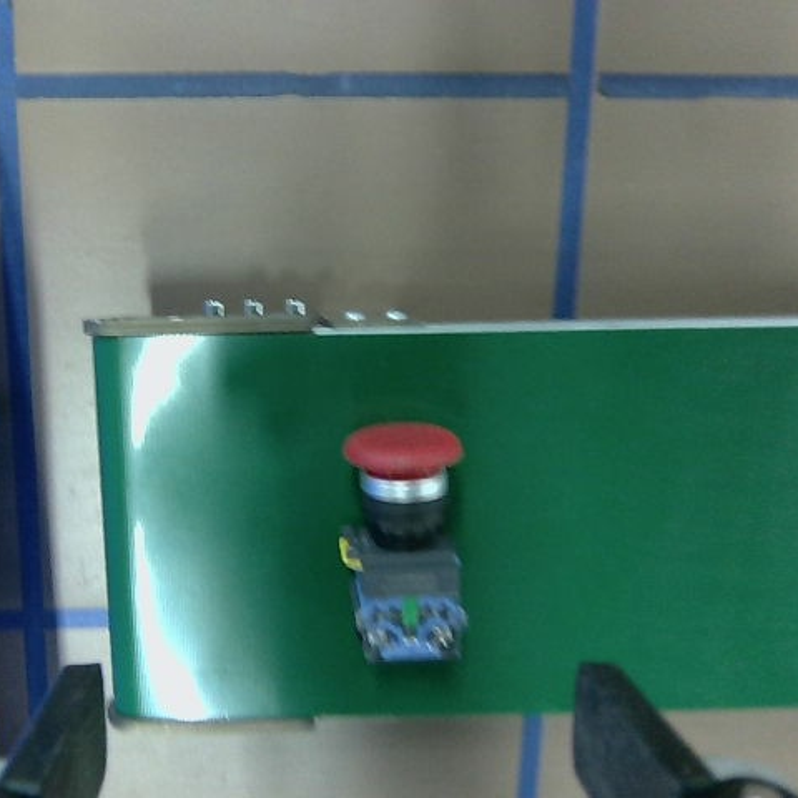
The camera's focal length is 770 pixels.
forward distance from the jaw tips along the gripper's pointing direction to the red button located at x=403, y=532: 0.115 metres
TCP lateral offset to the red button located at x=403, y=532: right: 0.028 metres
